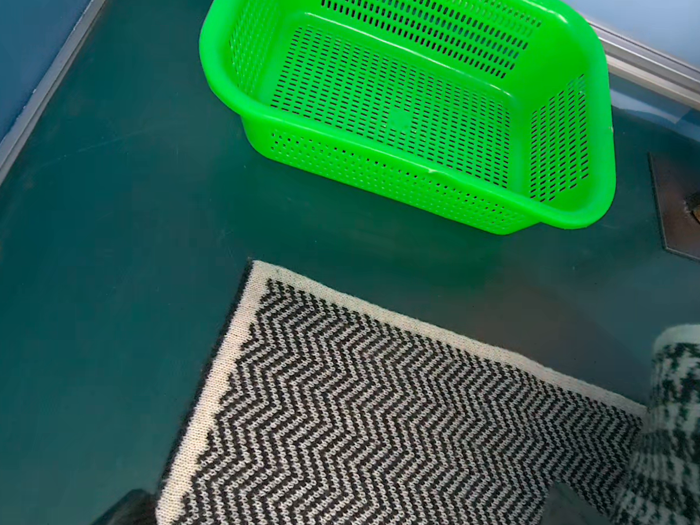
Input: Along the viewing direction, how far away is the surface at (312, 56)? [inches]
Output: 16.4 inches from the camera.
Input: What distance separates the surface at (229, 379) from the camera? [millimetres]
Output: Looks like 305 millimetres.
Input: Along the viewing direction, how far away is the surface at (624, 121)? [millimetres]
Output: Depth: 529 millimetres.
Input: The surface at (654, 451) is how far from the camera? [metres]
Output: Looks like 0.278 metres.
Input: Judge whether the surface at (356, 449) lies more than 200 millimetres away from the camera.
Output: Yes
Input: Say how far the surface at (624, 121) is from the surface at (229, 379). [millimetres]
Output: That's roughly 583 millimetres.
